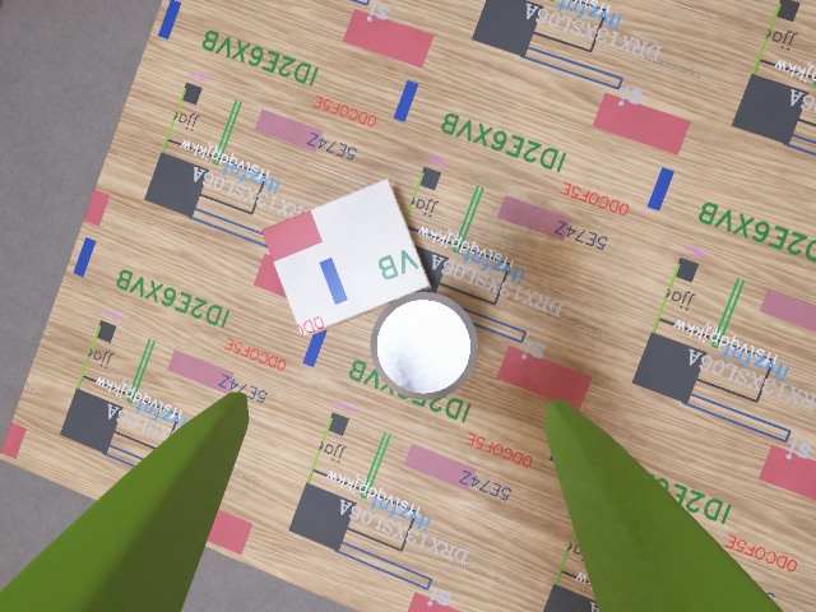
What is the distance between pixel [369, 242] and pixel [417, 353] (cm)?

12.0

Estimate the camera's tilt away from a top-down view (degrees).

5

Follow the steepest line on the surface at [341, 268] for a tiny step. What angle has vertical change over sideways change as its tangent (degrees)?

0

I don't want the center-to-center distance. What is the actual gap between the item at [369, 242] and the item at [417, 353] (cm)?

0.4

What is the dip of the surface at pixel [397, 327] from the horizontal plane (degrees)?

0

